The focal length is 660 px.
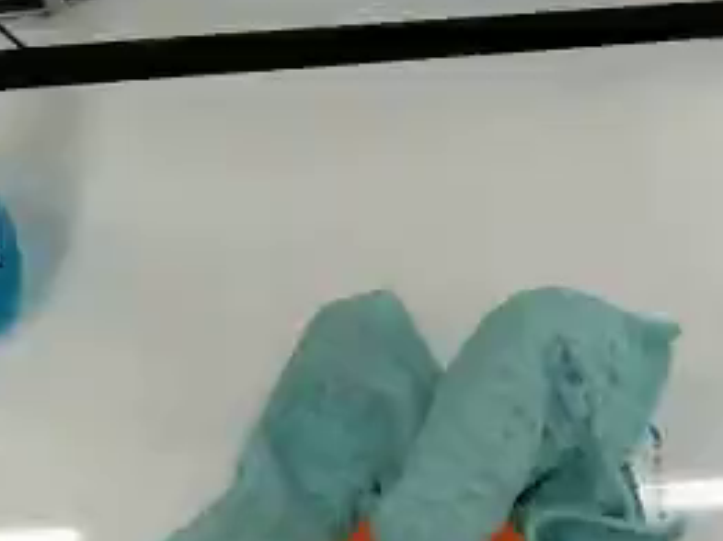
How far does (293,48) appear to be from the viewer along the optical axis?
39.2 cm

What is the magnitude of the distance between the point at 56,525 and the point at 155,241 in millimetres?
129

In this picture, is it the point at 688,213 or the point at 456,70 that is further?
the point at 456,70

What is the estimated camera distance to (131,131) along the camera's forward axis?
355 mm

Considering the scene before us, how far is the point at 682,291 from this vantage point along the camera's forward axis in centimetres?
26.3

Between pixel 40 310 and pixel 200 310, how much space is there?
65mm

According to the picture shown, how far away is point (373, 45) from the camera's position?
391 mm

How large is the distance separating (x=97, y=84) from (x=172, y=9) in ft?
0.216

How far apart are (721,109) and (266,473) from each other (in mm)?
288

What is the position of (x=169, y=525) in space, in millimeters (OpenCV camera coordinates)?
(-64, 84, 213)

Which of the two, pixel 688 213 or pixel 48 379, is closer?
pixel 48 379

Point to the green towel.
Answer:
[583, 404]

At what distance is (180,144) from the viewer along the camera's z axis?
1.134 feet

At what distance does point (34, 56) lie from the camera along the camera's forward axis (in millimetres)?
396

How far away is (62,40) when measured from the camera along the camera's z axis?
0.403 meters

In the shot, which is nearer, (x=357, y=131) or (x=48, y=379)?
(x=48, y=379)

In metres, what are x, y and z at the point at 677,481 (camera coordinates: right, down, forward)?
(0.108, 0.071, 0.207)

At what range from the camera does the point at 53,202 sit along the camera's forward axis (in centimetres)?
32.5
